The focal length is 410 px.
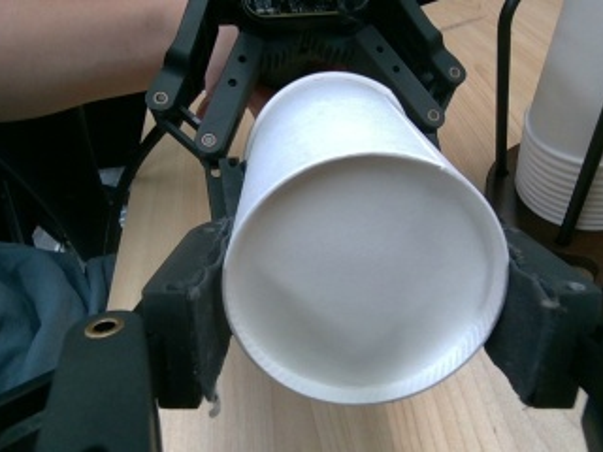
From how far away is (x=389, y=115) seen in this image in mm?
95

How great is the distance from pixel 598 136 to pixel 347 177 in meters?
0.155

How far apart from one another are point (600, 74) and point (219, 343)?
0.627 ft

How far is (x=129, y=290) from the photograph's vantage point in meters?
0.309

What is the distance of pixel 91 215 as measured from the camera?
49.2cm

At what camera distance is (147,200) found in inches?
14.85

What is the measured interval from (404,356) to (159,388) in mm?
48

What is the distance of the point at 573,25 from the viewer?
0.561 feet

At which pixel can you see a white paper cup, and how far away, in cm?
[362, 283], 8.0 cm

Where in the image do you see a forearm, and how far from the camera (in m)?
(40, 51), 0.275 m

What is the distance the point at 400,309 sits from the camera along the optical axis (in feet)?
0.268

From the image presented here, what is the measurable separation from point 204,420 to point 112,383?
194 millimetres

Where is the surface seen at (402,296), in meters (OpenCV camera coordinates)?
(0.020, 0.014, 0.081)

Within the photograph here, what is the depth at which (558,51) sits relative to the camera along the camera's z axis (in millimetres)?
184

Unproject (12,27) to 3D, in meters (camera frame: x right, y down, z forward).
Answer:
(-0.186, -0.128, 0.269)

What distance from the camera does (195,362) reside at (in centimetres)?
7.2

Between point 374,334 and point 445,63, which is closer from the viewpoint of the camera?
point 374,334

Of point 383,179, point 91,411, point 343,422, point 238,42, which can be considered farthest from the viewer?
point 343,422

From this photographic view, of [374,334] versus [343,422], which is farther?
[343,422]

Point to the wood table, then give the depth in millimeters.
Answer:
(473, 415), 192 millimeters
